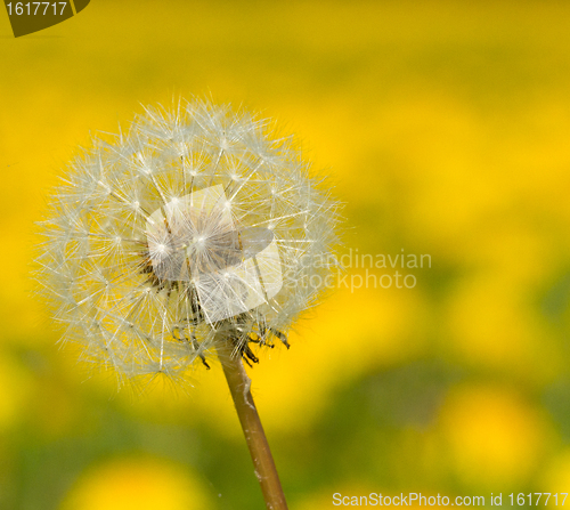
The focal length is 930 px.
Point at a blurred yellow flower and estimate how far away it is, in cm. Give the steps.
Position in the image: (491, 436)
Edges: (448, 396), (532, 472)
Span in the image = √((532 − 448)² + (472 − 396)²) = 113 px
Real span ≈ 3.8 cm
Depth = focal length × real span / span in the image = 930 × 3.8 / 113 = 31.3 cm
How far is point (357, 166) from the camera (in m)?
0.32
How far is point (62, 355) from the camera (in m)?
0.31
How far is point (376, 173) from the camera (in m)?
0.32
